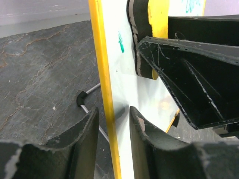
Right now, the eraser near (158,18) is 8 centimetres from the gripper tips.
